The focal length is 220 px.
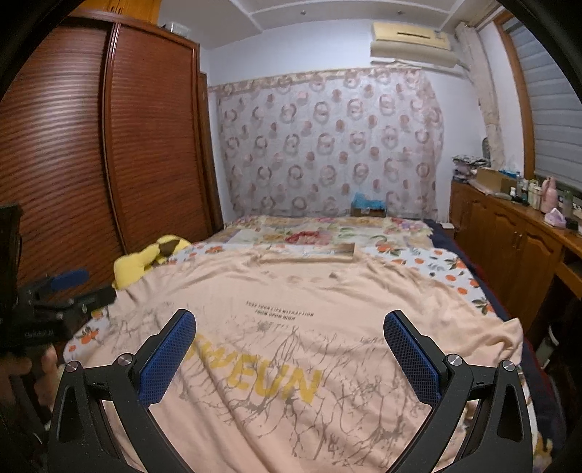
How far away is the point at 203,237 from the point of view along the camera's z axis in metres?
1.41

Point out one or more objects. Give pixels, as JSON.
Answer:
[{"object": "ring-patterned curtain", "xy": [326, 146]}, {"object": "low wooden cabinet run", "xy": [509, 239]}]

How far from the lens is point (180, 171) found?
113.8 centimetres

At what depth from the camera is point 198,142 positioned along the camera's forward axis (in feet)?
4.09

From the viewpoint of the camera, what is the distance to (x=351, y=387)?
0.567 ft

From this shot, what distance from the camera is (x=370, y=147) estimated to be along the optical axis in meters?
1.83

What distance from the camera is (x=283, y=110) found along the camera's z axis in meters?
1.87

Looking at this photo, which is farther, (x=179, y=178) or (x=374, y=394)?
(x=179, y=178)

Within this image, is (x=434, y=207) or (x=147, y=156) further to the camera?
(x=434, y=207)

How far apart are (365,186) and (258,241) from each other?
1.29 metres

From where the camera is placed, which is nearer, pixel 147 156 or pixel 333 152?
pixel 147 156

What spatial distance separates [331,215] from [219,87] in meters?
1.83

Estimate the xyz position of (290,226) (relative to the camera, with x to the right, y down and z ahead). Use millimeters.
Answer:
(4, -136, 1415)

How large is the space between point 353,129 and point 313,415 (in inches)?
84.29

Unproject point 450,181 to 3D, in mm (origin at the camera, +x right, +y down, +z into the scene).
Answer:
(1560, -644, 1709)

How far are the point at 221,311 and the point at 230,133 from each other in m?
2.25

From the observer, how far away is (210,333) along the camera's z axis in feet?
0.85

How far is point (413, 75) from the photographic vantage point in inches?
54.80
